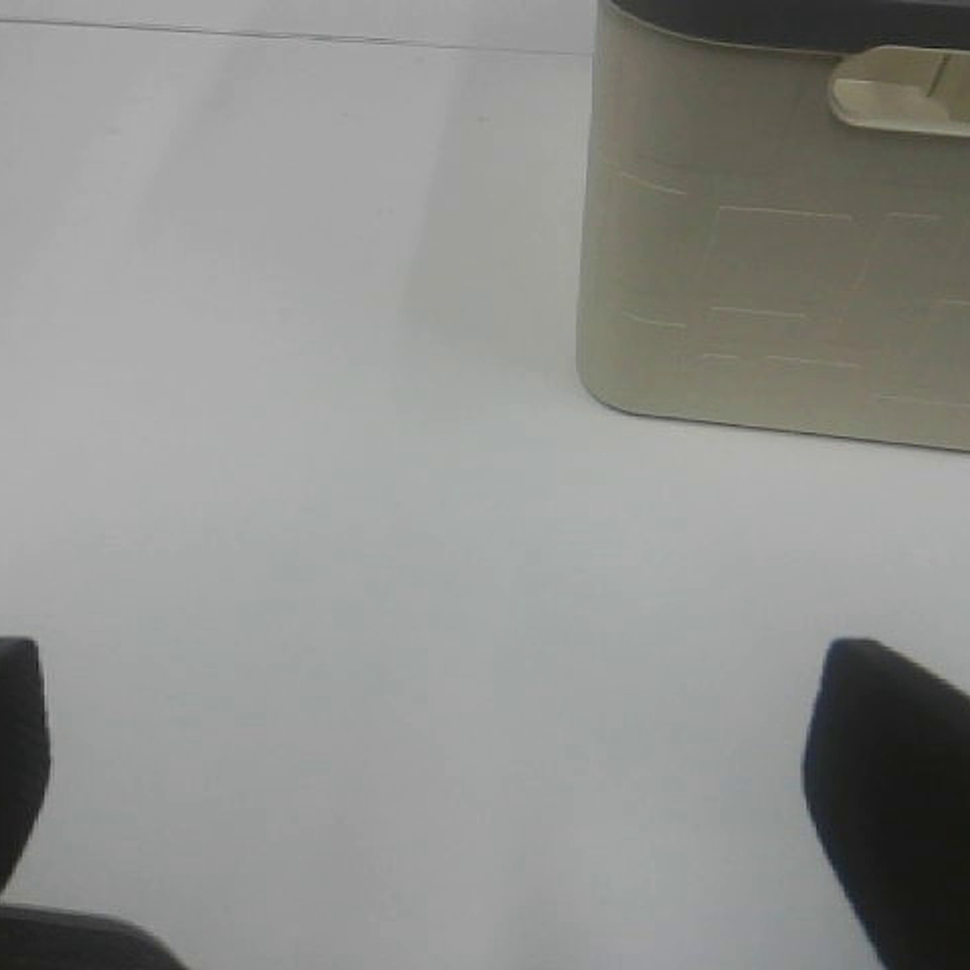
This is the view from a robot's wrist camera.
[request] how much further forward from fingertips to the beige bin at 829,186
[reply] about 25.6 cm
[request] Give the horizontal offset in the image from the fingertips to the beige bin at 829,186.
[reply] right: 14.3 cm
